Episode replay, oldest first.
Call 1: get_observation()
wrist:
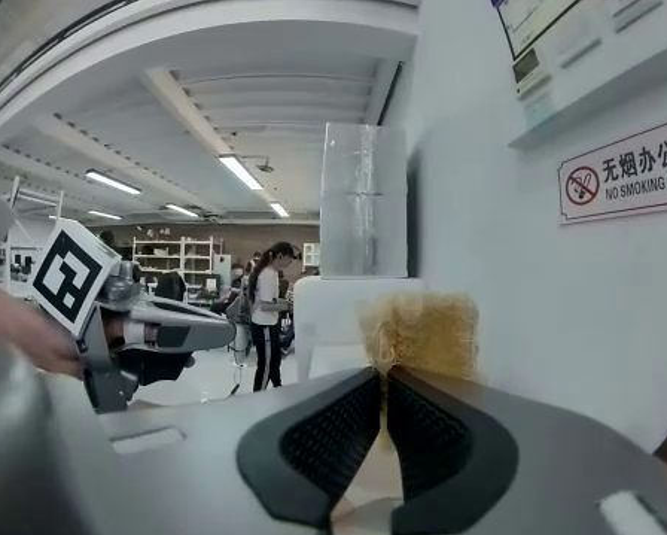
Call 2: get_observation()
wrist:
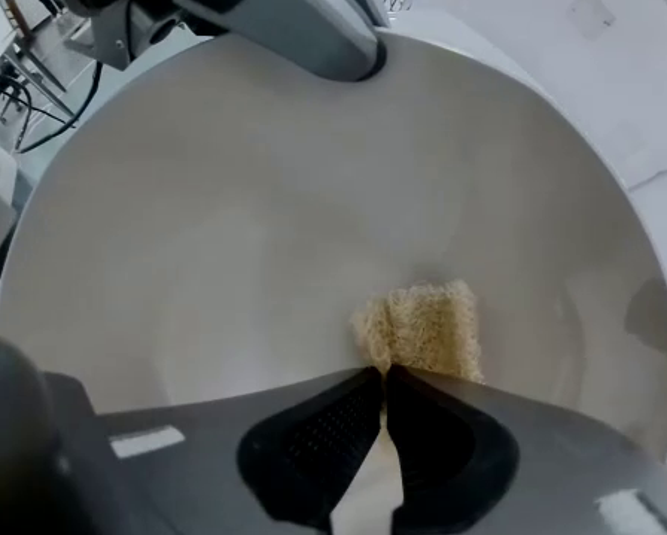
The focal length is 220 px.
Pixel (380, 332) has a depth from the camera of 11.3 centimetres.
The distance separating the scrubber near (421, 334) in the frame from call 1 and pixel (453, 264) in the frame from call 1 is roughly 61.6 centimetres.
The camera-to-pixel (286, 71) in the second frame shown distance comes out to 8.4 centimetres.
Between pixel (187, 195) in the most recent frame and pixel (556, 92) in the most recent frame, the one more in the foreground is pixel (187, 195) in the most recent frame.
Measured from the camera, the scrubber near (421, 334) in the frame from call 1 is 10.9 centimetres away.
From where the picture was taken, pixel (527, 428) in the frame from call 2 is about 3.8 centimetres away.
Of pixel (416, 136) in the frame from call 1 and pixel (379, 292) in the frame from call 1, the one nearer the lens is pixel (379, 292) in the frame from call 1.
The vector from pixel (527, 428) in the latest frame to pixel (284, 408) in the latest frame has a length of 7.4 centimetres.
